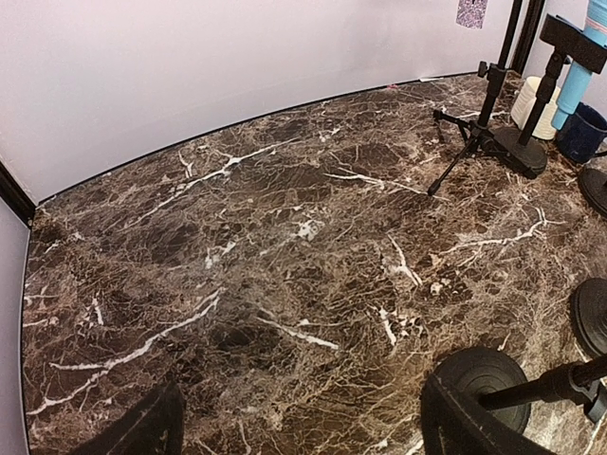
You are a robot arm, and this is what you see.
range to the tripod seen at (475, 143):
40.1cm
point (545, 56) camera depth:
59.3cm
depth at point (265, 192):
41.5cm
